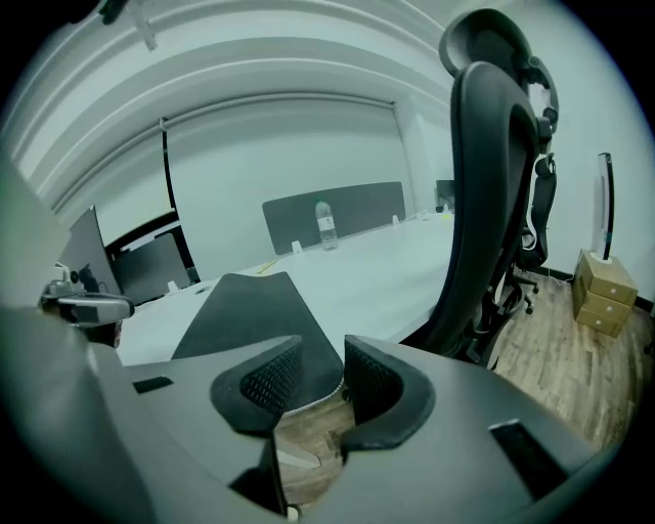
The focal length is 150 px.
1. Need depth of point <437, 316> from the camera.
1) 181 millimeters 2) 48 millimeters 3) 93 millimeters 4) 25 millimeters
1
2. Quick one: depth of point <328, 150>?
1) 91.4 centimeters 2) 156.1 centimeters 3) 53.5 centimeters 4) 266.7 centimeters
1
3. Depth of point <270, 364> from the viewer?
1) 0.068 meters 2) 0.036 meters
1
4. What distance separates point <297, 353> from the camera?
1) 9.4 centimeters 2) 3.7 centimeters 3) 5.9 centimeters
1
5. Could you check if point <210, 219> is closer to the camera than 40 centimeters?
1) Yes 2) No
2
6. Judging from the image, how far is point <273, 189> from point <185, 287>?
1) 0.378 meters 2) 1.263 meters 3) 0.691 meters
3
